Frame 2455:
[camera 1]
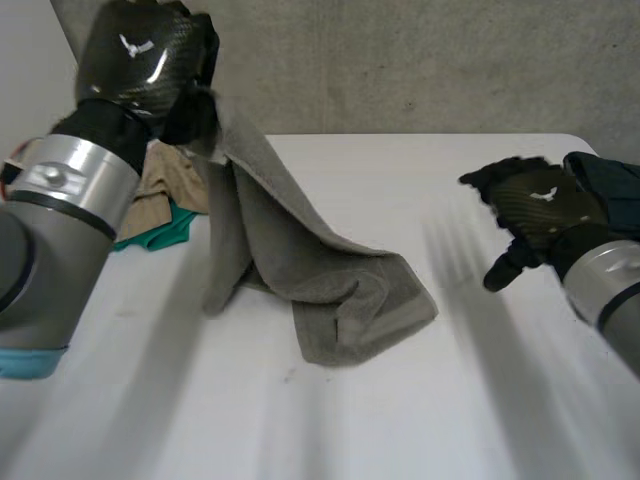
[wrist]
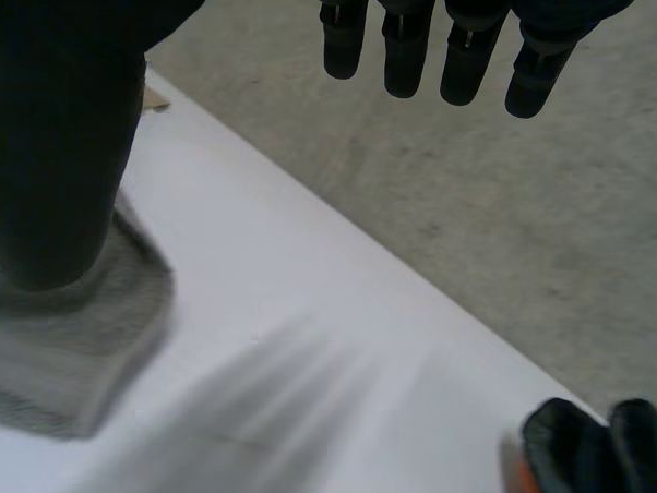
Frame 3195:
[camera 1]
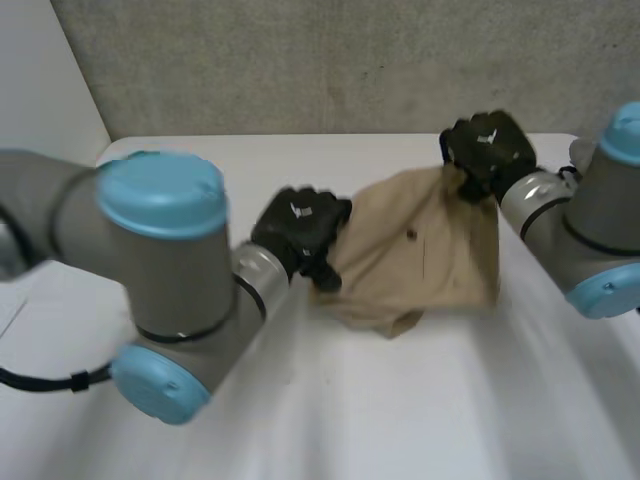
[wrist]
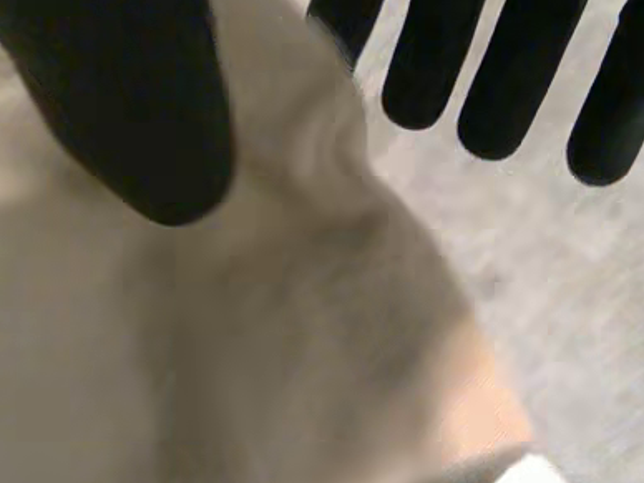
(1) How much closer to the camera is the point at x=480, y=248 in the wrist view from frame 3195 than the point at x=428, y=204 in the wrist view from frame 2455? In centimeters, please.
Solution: 12.1 centimeters
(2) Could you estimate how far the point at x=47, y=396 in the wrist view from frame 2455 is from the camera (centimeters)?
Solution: About 22.9 centimeters
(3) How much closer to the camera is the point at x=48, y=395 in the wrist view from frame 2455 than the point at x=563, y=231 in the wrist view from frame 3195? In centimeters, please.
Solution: 31.3 centimeters
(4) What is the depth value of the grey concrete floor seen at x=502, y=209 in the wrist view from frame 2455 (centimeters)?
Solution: About 65.4 centimeters
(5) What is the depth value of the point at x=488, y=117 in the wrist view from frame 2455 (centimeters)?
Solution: About 64.0 centimeters
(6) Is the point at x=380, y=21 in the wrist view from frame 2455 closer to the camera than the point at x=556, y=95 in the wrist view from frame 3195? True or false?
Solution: False
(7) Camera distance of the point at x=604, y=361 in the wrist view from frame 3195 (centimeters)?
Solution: About 53.2 centimeters
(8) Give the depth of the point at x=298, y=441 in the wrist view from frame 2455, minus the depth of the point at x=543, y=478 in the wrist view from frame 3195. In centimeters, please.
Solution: -24.0 centimeters
